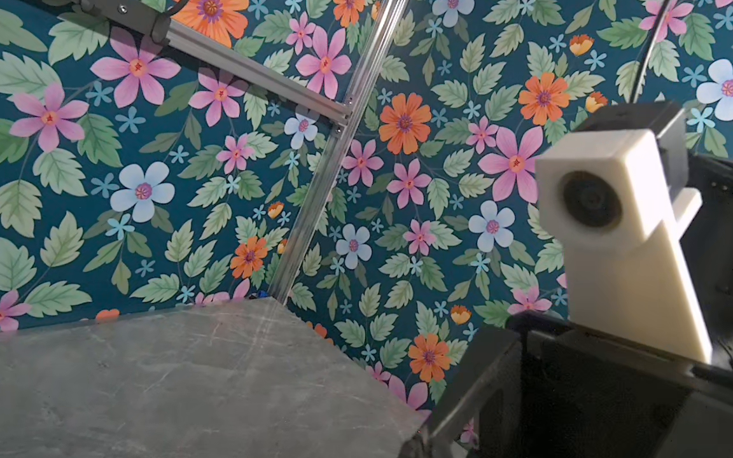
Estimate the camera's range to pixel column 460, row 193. Approximately 807mm
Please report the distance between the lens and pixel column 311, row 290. Approximately 984mm
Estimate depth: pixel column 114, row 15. Approximately 512mm
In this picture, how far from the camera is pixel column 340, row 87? Approximately 893mm
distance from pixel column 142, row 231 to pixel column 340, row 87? Approximately 437mm
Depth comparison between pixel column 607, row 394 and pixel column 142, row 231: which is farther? Pixel column 142, row 231
